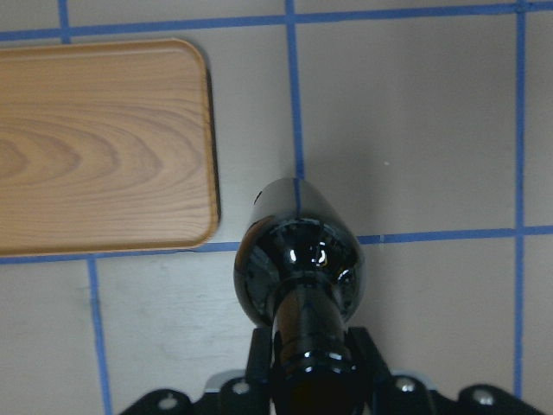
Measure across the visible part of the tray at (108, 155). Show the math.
Physical span ≈ 22.4 cm
Edge pixels: (101, 44), (110, 251)
Span in pixels = √((110 - 101)² + (251 - 44)²) = 207 px
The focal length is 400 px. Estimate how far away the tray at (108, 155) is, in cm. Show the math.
Depth = focal length × physical span / span in pixels = 400 × 22.4 / 207 = 43.3 cm
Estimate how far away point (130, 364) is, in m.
0.465
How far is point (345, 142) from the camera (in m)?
0.436
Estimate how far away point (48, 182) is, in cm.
44.2
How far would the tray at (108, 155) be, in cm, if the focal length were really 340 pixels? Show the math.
Depth = focal length × physical span / span in pixels = 340 × 22.4 / 207 = 36.8 cm
